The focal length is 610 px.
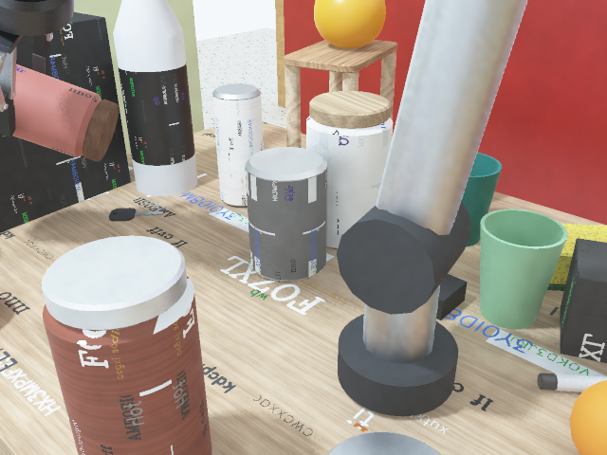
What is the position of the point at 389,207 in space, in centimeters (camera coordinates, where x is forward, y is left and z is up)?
(36.8, -5.2, 1.2)

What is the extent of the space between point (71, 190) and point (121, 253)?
16.69 inches

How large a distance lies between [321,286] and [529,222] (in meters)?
0.193

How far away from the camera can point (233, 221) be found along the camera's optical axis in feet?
2.231

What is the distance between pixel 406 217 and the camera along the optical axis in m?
0.362

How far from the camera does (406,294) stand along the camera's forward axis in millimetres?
372

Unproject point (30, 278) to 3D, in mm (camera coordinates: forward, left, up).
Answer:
(581, 258, -48)

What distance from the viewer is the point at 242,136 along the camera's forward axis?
0.665 m

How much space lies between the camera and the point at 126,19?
2.143 feet

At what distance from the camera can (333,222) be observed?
23.66 inches

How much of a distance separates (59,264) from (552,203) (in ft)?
2.233

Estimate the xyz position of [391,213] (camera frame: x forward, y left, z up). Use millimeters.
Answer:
(367, -53, 8)

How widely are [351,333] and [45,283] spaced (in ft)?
0.729

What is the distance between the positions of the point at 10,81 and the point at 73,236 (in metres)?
0.214

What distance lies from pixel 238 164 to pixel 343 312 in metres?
0.236

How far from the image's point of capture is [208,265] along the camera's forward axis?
1.960 feet

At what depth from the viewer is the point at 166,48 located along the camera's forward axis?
66.5cm

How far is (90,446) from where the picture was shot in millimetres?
330
